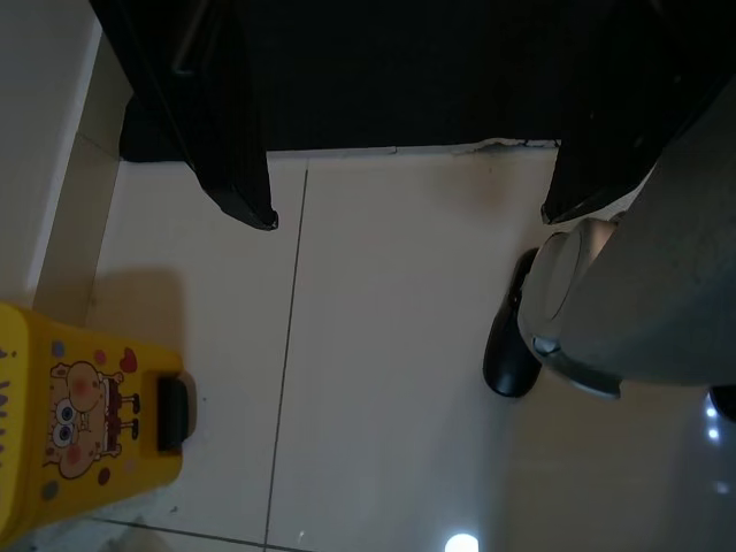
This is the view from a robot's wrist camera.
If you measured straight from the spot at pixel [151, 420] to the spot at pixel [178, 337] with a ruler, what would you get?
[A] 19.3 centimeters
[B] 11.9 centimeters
[B]
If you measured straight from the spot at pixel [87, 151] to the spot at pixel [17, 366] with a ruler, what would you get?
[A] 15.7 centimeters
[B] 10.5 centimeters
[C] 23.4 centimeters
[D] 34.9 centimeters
[D]
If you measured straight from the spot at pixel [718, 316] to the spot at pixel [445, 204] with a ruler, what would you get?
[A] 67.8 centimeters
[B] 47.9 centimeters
[B]
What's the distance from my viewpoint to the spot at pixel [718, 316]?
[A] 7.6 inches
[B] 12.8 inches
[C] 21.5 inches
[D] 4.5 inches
[D]
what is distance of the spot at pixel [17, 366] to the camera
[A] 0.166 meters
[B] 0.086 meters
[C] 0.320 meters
[C]
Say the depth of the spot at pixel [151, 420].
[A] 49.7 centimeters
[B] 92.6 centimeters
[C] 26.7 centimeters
[A]
